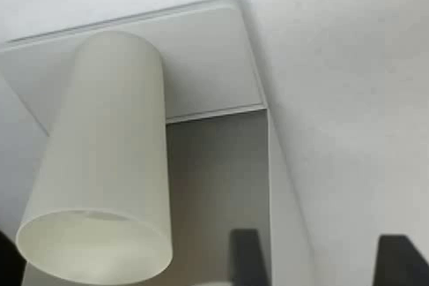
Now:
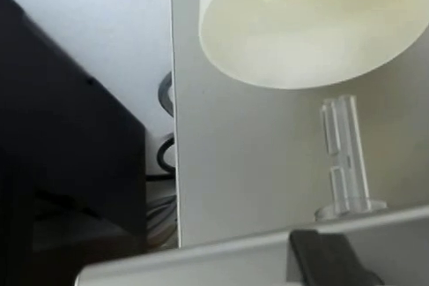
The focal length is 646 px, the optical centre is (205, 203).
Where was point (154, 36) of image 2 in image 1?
hidden
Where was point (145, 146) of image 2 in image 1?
hidden
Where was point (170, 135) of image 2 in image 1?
hidden
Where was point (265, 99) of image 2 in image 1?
[86, 284]
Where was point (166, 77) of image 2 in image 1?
hidden
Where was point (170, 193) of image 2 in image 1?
out of view
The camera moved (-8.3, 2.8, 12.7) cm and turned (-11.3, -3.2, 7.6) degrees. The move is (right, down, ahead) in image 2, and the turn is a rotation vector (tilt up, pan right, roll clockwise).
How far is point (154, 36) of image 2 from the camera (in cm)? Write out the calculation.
Match in image 1: hidden, so can't triangulate
Estimated depth ≈ 50.4 cm
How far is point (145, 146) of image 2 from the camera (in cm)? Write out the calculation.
Match in image 1: hidden, so can't triangulate
Estimated depth ≈ 62.8 cm
